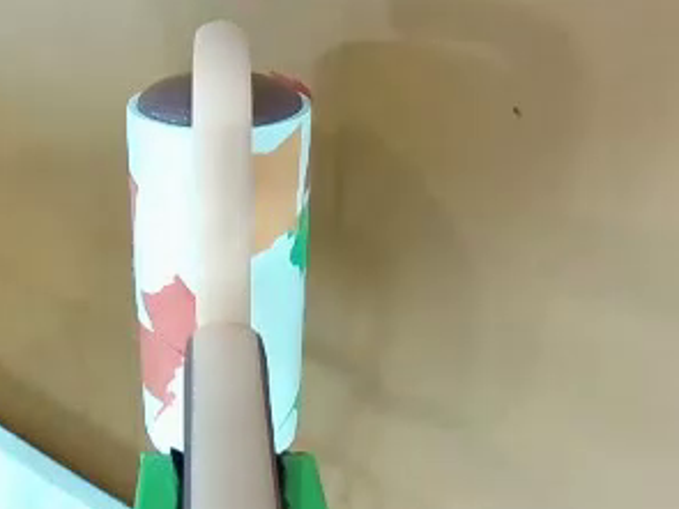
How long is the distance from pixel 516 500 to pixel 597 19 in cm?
17.0

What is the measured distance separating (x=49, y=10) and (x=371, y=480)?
207mm

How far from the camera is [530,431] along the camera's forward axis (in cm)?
27.3

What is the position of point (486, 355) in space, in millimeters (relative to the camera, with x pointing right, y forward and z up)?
(48, 266, -32)

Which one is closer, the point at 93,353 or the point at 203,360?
the point at 203,360

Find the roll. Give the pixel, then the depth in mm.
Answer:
(217, 238), 157 mm

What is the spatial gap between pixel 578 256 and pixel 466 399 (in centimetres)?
6.6

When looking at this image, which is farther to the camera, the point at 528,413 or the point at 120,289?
the point at 120,289

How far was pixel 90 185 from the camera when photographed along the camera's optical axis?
293mm

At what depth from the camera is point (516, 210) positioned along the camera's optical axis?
24.0 centimetres

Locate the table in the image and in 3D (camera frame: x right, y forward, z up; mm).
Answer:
[643,157], at (84, 219, 26)

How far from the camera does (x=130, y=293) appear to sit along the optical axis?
312 millimetres

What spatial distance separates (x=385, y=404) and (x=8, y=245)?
164mm

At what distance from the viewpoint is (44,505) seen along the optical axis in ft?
1.099

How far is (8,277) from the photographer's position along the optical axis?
330 millimetres

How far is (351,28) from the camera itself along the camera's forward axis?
23.2cm

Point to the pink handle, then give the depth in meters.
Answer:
(231, 457), 0.127 meters

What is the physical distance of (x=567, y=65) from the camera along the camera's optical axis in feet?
0.707

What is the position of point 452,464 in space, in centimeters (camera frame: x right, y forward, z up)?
(4.1, 29.1, -7.5)

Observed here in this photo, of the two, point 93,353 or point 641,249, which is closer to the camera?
point 641,249
